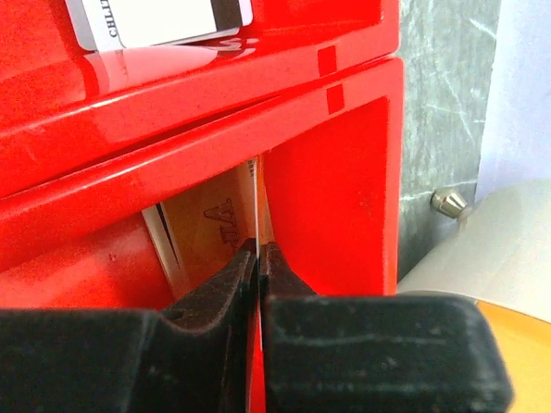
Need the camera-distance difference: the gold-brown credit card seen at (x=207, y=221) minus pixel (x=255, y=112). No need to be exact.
About 9 cm.

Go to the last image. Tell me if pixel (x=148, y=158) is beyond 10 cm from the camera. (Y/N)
N.

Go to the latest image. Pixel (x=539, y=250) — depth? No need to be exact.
About 22 cm.

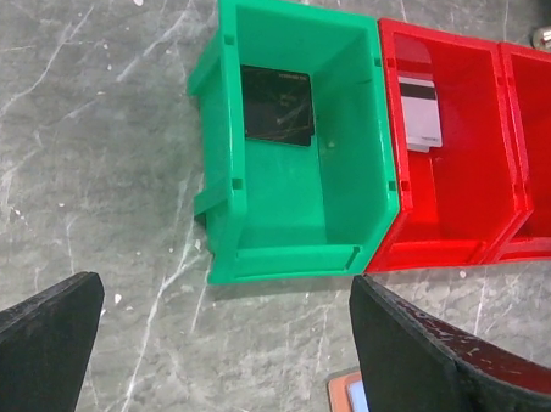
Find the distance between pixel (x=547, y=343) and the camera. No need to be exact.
About 48 cm.

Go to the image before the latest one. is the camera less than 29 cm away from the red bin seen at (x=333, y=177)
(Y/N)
Y.

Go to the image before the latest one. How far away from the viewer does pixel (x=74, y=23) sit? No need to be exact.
About 11 cm.

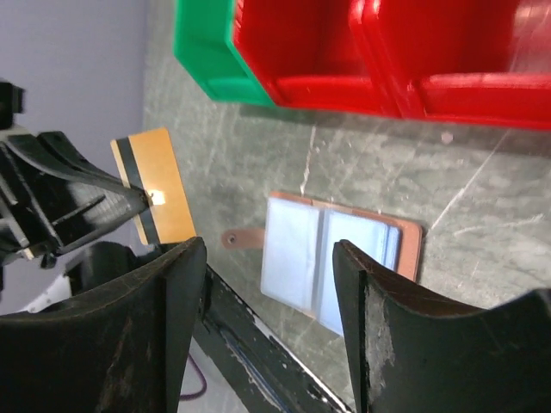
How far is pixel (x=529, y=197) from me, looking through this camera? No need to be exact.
About 17 cm.

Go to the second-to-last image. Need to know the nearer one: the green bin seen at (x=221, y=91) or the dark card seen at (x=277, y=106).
The green bin.

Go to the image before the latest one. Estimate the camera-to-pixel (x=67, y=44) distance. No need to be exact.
About 33 cm.

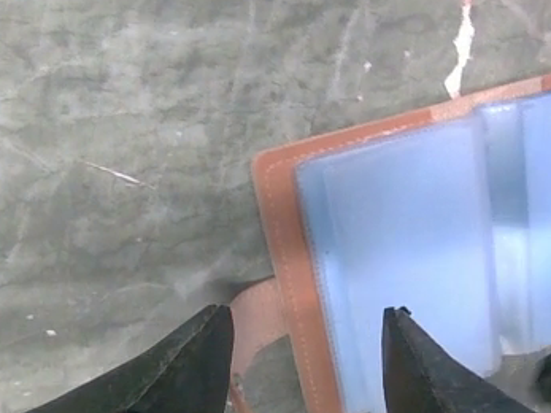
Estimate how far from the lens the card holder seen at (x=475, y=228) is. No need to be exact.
About 21 cm.

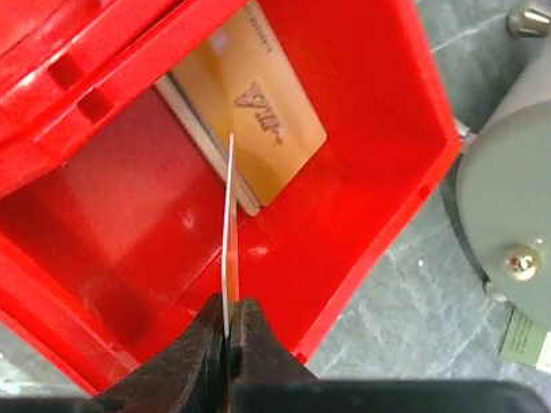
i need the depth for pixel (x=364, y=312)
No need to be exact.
About 33 cm.

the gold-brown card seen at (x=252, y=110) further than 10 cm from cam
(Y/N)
Y.

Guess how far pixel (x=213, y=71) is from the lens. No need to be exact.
About 23 cm.

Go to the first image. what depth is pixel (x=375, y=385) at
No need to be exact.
About 3 cm.

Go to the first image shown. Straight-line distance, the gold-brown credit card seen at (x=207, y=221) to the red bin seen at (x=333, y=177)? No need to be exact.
About 6 cm.

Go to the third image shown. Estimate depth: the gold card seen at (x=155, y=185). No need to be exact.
About 25 cm.

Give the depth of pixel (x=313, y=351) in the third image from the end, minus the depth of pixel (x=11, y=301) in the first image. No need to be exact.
18 cm.

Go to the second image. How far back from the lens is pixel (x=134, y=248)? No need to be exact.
About 32 cm.

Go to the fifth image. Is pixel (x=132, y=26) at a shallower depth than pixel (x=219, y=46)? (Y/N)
Y.

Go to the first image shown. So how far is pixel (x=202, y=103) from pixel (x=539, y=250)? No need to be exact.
About 23 cm.

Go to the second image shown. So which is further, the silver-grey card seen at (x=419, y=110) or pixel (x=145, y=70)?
The silver-grey card seen at (x=419, y=110).

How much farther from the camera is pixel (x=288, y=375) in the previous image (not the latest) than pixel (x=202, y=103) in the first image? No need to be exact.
14 cm.

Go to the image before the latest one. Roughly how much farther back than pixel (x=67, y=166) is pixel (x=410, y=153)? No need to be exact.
About 3 cm.

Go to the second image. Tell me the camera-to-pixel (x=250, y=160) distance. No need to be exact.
About 37 cm.

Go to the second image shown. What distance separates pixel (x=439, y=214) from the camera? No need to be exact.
About 44 cm.

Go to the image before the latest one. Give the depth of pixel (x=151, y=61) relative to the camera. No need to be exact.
About 17 cm.

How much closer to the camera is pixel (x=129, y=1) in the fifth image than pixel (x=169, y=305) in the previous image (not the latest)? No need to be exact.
6 cm.

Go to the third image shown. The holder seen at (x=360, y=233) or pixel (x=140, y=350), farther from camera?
The holder seen at (x=360, y=233).

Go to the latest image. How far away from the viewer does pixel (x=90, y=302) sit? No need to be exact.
About 21 cm.

